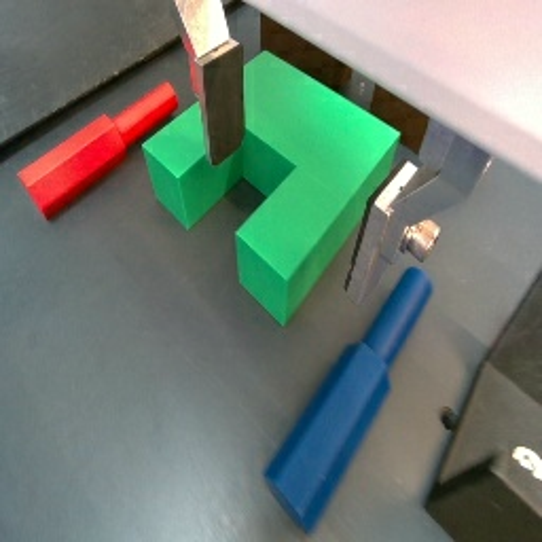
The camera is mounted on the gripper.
Query: Give an estimate of the distance between the blue bar @ (350, 403) and the thin red bar @ (94, 153). Measure in inches.
Result: 6.9 inches
Query: Could you check which is nearer to the camera, the spot at pixel (358, 244) or the spot at pixel (128, 43)?
Result: Pretty sure it's the spot at pixel (358, 244).
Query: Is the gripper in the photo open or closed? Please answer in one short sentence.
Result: The gripper is open, with its two fingers apart.
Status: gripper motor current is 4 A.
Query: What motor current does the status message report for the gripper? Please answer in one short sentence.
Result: The reported gripper motor current is 4 A.
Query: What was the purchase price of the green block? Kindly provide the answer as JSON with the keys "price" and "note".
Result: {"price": null, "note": "The purchase price of the green block cannot be determined from the photo."}
Query: Of the blue bar @ (350, 403) and the thin red bar @ (94, 153), is the latter farther from the camera?
Result: Yes.
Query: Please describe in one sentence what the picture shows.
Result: The picture shows a gripper's two metal fingers above a dark grey surface, around a green U-shaped block, with a red peg-like object and a blue one lying on either side.
